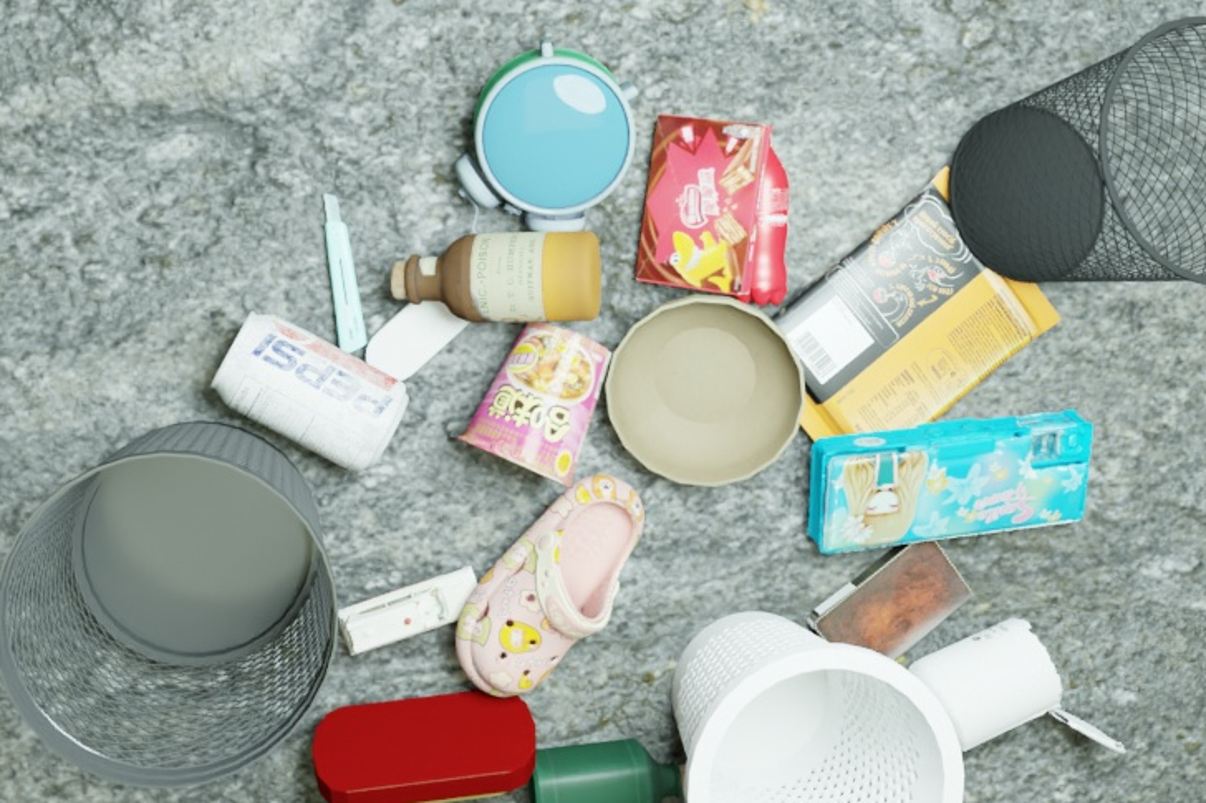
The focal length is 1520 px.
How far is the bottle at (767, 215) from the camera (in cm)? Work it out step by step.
Edge pixels: (770, 128), (761, 306)
True size ≈ 14.1 cm
Size in the image = √((770 - 761)² + (306 - 128)²) = 178 px
Depth = focal length · true size / size in the image = 1520 · 14.1 / 178 = 120.4 cm
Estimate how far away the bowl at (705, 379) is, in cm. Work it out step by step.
Edge pixels: (605, 394), (806, 394)
True size ≈ 15.7 cm
Size in the image = 806 - 605 = 201 px
Depth = focal length · true size / size in the image = 1520 · 15.7 / 201 = 118.7 cm
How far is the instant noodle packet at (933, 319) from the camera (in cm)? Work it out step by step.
Edge pixels: (812, 439), (1012, 280)
True size ≈ 20.6 cm
Size in the image = √((1012 - 812)² + (439 - 280)²) = 256 px
Depth = focal length · true size / size in the image = 1520 · 20.6 / 256 = 122.3 cm
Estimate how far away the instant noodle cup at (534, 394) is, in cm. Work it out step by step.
Edge pixels: (572, 330), (514, 464)
True size ≈ 11.2 cm
Size in the image = √((572 - 514)² + (464 - 330)²) = 146 px
Depth = focal length · true size / size in the image = 1520 · 11.2 / 146 = 116.6 cm
